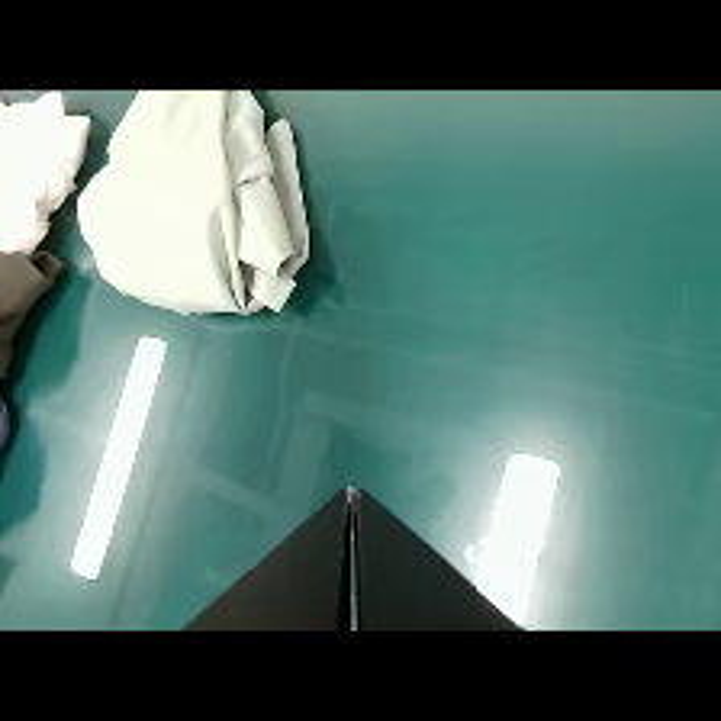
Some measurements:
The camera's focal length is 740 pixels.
Who's closer to the camera, the spot at pixel (590,275) or the spot at pixel (30,516)?
[1] the spot at pixel (590,275)
[2] the spot at pixel (30,516)
Answer:
1
Which has more distance from the camera: the spot at pixel (449,133) or the spot at pixel (632,165)?
[1] the spot at pixel (449,133)
[2] the spot at pixel (632,165)
Answer:
1
depth check: the spot at pixel (27,532) beyond the spot at pixel (523,188)?
[1] Yes
[2] No
Answer:
1
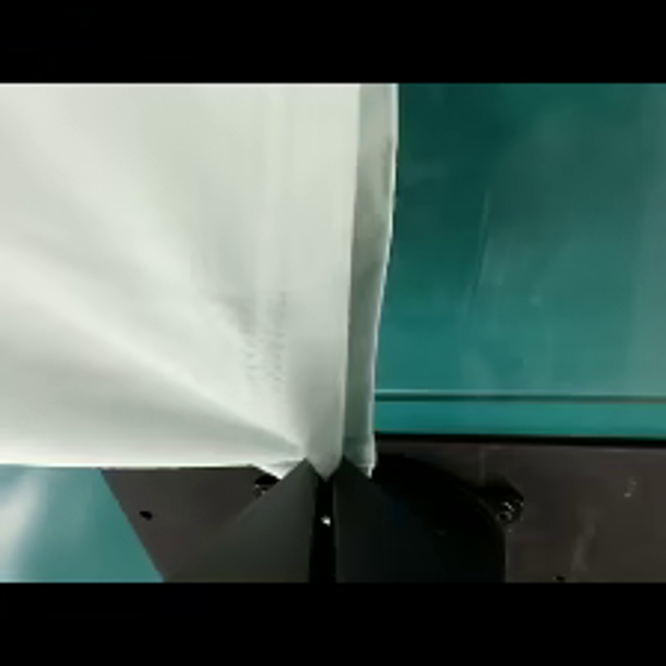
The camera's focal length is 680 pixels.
Who's closer to the camera, the spot at pixel (450,170) or the spot at pixel (405,536)?
[1] the spot at pixel (450,170)
[2] the spot at pixel (405,536)
Answer:
2
Which has more distance from the camera: the spot at pixel (423,438) or the spot at pixel (492,301)?
[1] the spot at pixel (492,301)
[2] the spot at pixel (423,438)
Answer:
2
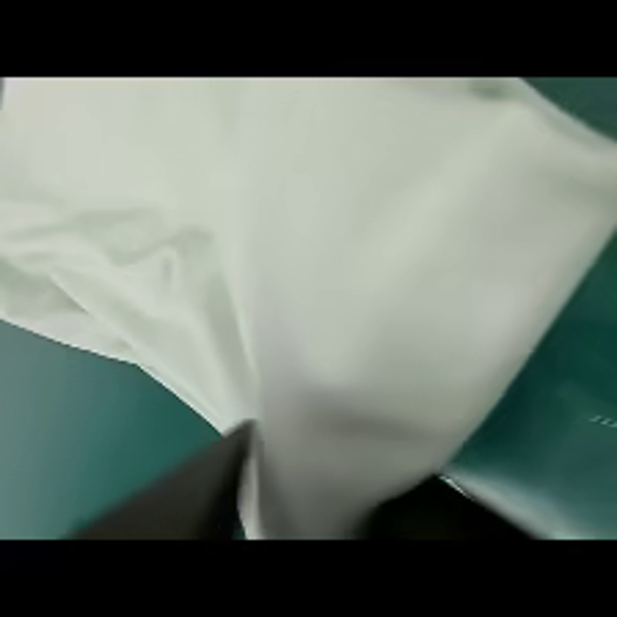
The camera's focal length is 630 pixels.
Who's closer to the camera, the spot at pixel (86,414) or the spot at pixel (202,513)?
[1] the spot at pixel (202,513)
[2] the spot at pixel (86,414)
Answer:
1
Which has more distance from the camera: the spot at pixel (229,444) or the spot at pixel (86,464)?
[1] the spot at pixel (86,464)
[2] the spot at pixel (229,444)
Answer:
1
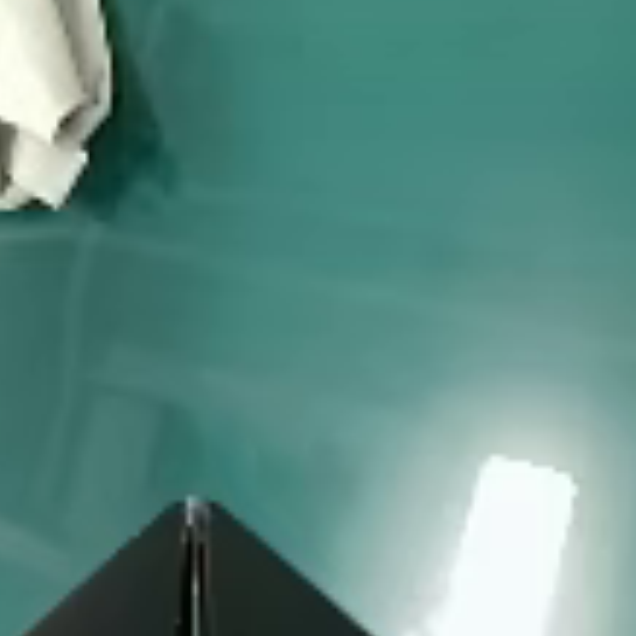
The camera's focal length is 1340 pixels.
Who's closer to the camera, the spot at pixel (72,43) or the spot at pixel (528,592)?
[1] the spot at pixel (528,592)
[2] the spot at pixel (72,43)
Answer:
1
Which has more distance from the camera: the spot at pixel (557,545) or the spot at pixel (154,172)?
[1] the spot at pixel (154,172)
[2] the spot at pixel (557,545)
Answer:
1
